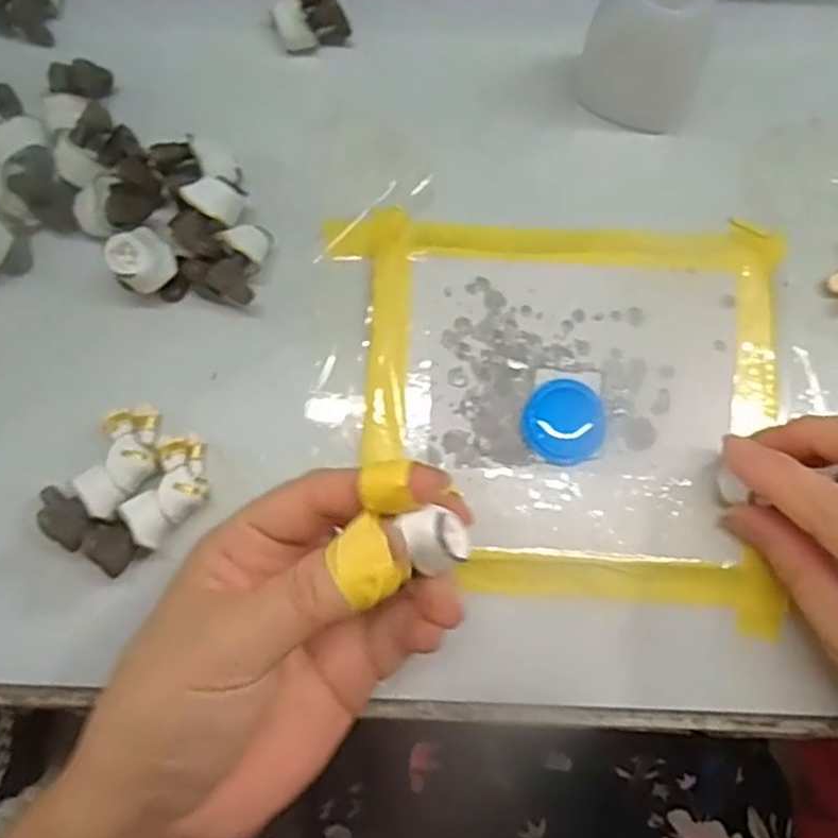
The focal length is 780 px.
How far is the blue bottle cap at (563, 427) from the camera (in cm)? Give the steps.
Edge pixels: (564, 376), (564, 466)
Physical size ≈ 3.2 cm
Apparent size = 466 − 376 = 90 px
Depth = focal length × physical size ÷ apparent size = 780 × 3.2 ÷ 90 = 27.7 cm
